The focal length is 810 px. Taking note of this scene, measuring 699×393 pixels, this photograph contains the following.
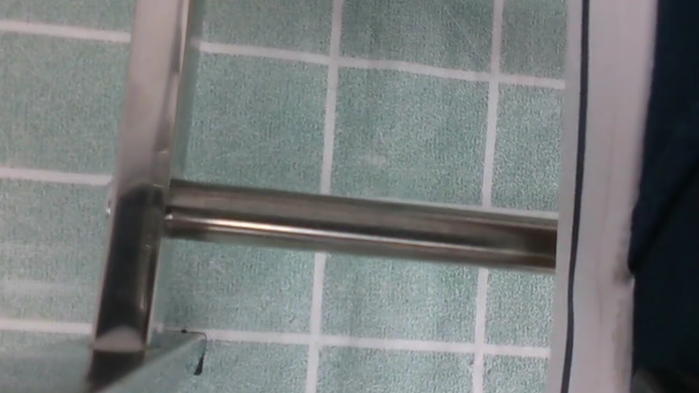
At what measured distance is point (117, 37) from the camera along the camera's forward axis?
230 mm

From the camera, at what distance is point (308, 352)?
0.732 ft

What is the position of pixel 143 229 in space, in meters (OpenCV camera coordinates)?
(-0.037, 0.006, 0.145)

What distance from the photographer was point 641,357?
113 millimetres

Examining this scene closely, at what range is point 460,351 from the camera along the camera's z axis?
228mm

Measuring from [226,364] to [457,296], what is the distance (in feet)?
0.22

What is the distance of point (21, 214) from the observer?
0.724 feet

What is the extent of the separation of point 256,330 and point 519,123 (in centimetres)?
9.7

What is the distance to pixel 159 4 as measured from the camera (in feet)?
0.51

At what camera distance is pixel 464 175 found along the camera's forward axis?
0.769 feet

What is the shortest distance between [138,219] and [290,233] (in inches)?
1.06

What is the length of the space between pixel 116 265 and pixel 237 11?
0.363 feet

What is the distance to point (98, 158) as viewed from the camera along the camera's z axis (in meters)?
0.23

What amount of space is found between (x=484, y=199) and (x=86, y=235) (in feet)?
0.36

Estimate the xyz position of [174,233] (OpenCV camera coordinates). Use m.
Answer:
(-0.032, 0.007, 0.149)

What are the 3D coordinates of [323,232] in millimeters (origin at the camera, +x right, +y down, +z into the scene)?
(-5, 7, 150)

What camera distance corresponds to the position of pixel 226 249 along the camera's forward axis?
224 mm

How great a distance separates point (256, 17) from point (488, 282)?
101 millimetres
